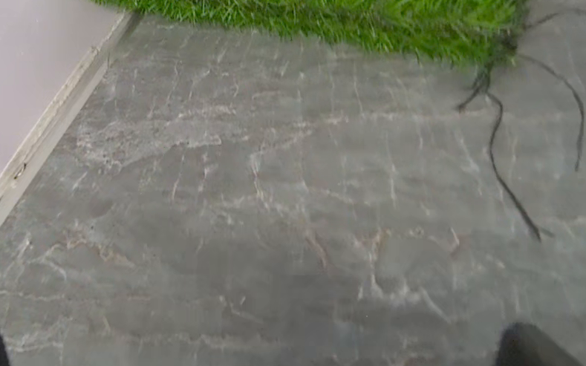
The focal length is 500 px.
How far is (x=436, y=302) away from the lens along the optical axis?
218 millimetres

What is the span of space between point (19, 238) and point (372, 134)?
19.9 cm

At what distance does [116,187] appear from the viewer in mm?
279

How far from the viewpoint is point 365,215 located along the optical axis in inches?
9.58

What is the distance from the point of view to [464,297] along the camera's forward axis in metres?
0.218

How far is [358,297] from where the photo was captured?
0.738ft

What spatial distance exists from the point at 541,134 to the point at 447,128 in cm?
4.1

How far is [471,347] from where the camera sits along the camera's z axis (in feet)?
0.684

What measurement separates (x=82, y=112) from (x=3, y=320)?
126 mm

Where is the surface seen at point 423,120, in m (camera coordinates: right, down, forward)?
(0.066, -0.032, 0.265)

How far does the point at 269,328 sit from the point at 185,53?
0.609 ft

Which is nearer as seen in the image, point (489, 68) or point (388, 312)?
point (388, 312)

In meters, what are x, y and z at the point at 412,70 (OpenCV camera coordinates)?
(0.066, -0.061, 0.285)

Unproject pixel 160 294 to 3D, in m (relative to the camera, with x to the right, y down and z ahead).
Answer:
(-0.063, 0.046, 0.241)

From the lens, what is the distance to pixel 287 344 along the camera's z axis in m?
0.220

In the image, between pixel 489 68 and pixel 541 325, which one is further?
pixel 489 68

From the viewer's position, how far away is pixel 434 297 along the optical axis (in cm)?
22.0

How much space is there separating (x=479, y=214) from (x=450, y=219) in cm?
1.2

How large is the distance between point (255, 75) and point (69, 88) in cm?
18.4

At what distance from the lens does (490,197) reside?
237 mm
